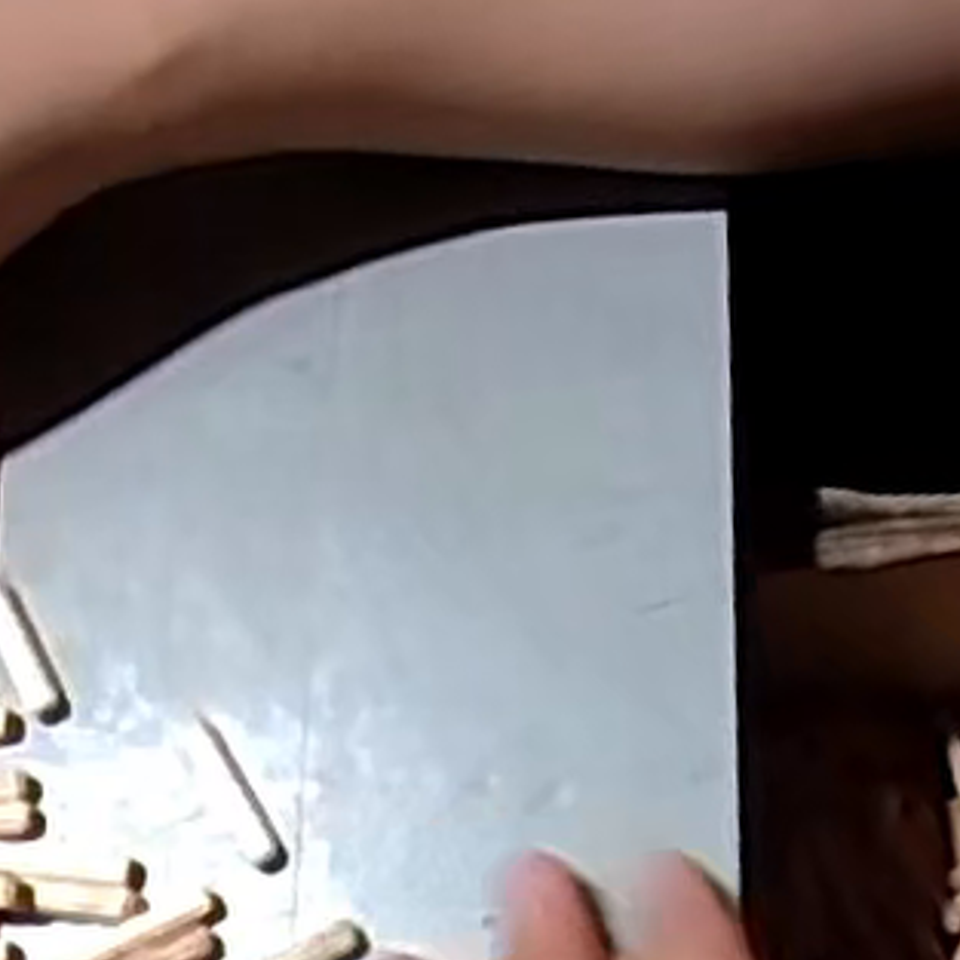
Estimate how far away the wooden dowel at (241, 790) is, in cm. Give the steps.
Edges: (197, 715), (276, 872)
Physical size: about 3.1 cm
Apparent size = sqrt((276 - 197)^2 + (872 - 715)^2) = 176 px
Focal length: about 1980 px
Distance from the camera = focal length * physical size / apparent size = 1980 * 3.1 / 176 = 34.9 cm
